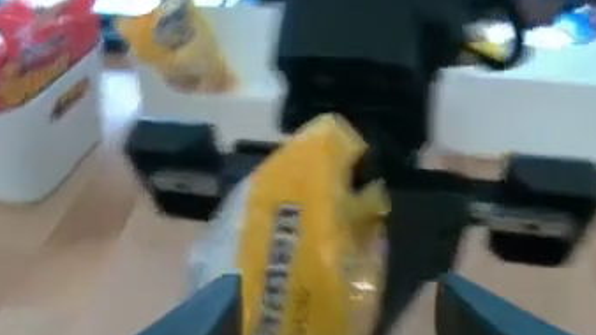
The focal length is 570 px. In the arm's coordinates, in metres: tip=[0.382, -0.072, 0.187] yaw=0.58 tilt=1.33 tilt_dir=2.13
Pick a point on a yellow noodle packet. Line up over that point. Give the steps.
Yellow noodle packet: pixel (297, 312)
Spot straight below the gripper: below the picture
Error right in the picture ≈ -0.006 m
Error up in the picture ≈ 0.009 m
Picture right, in the arm's axes = (cos(yaw), sin(yaw)) = (cos(0.58), sin(0.58)) = (0.836, 0.548)
Picture up, in the arm's axes = (-sin(yaw), cos(yaw)) = (-0.548, 0.836)
Move = error right × picture right + error up × picture up = -0.006 × (0.836, 0.548) + 0.009 × (-0.548, 0.836) = (-0.010, 0.004) m
Target = tip + move = (0.382, -0.072) + (-0.010, 0.004) = (0.372, -0.068) m
Length of the move = √((-0.010)² + 0.004²) = 0.011 m
Already lined up (within 0.02 m)? 0.011 < 0.02, so yes
